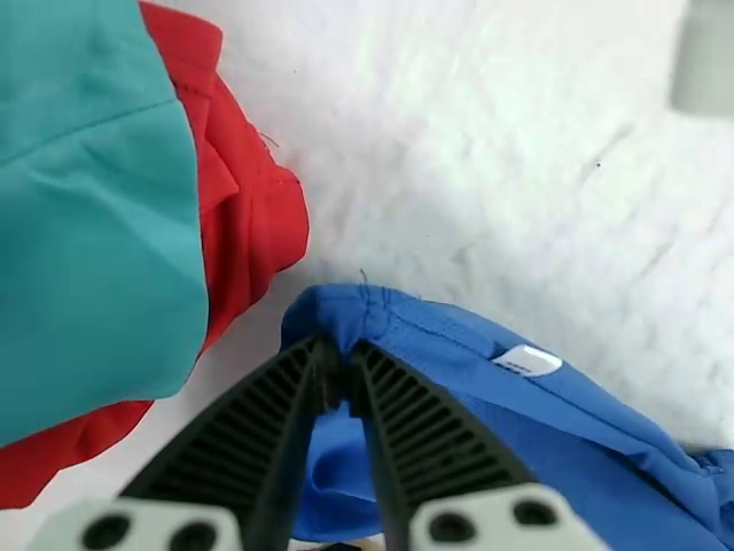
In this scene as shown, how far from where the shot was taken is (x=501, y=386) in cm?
18.6

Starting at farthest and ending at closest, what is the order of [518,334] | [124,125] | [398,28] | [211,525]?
1. [518,334]
2. [398,28]
3. [124,125]
4. [211,525]

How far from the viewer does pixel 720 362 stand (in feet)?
0.74

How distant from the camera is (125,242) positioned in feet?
0.45

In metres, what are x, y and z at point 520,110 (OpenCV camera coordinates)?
(0.052, -0.056, 0.176)

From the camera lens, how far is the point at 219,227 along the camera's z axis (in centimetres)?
16.4

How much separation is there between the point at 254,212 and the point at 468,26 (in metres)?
0.09

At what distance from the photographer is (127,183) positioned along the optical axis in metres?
0.13

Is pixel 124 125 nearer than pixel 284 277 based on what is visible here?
Yes

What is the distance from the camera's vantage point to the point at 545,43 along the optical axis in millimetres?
167

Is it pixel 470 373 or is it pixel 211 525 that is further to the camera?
pixel 470 373

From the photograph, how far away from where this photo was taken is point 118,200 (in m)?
0.13

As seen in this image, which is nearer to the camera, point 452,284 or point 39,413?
point 39,413

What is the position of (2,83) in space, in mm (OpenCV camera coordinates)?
(-76, -40, 107)

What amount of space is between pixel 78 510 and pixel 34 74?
9.0cm

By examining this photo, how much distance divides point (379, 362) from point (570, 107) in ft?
0.38

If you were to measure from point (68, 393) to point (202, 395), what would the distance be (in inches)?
3.66

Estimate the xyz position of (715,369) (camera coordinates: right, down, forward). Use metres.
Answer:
(0.152, 0.041, 0.227)

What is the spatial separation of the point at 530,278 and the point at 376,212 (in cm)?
6.7

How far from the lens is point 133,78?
0.12 m

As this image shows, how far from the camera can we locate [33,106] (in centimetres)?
11.2

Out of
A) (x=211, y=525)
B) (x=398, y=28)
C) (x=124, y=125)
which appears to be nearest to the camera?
(x=211, y=525)

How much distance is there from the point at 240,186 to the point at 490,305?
0.11 meters
